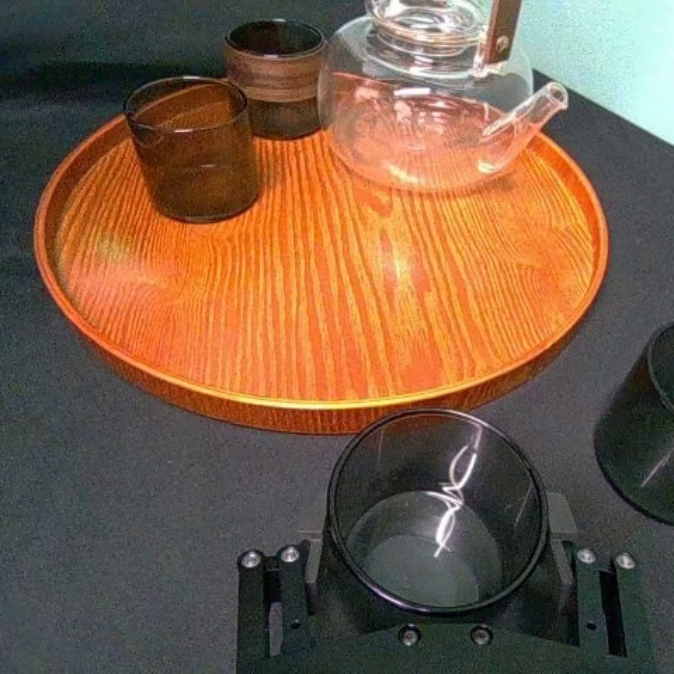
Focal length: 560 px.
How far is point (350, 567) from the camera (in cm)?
15.9
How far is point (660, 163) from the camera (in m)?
0.426
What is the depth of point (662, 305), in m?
0.315
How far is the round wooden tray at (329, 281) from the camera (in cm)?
28.4
